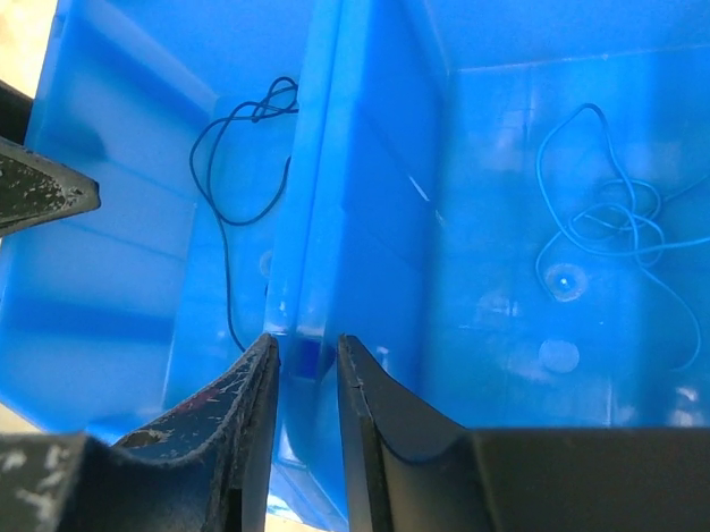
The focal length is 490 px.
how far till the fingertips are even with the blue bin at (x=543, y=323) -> Something like 4.5cm.
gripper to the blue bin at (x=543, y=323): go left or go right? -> Going by the photo, right.
